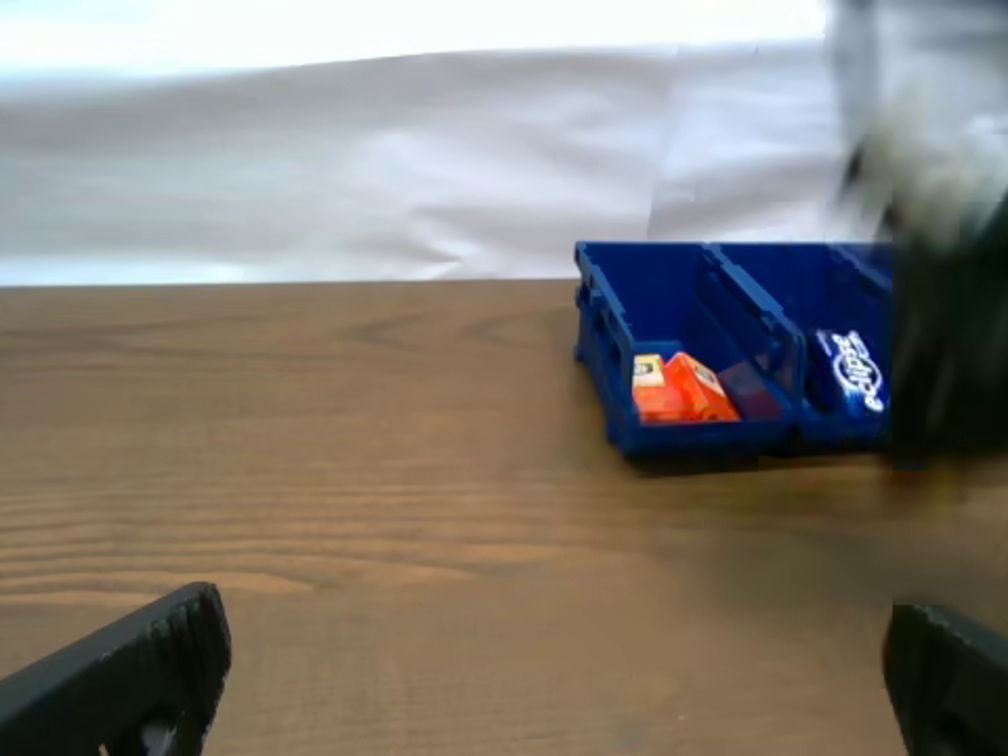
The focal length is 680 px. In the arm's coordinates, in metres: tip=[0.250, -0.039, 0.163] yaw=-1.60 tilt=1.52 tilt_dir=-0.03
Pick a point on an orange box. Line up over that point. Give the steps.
Orange box: at (656, 397)
Spot straight below the gripper: below the image
Gap right in the image ≈ 0.057 m
Gap up in the image ≈ 0.287 m
Image right, in the arm's axes = (cos(yaw), sin(yaw)) = (cos(-1.60), sin(-1.60)) = (-0.029, -1.000)
Image up, in the arm's axes = (-sin(yaw), cos(yaw)) = (1.000, -0.029)
Move = gap right * image right + gap up * image up = 0.057 * (-0.029, -1.000) + 0.287 * (1.000, -0.029) = (0.285, -0.065) m
New position = tip + move = (0.250, -0.039) + (0.285, -0.065) = (0.535, -0.104) m
Distance to move = sqrt(0.285^2 + (-0.065)^2) = 0.292 m
Lined up to begin with (within 0.02 m)? 0.292 >= 0.02, so no
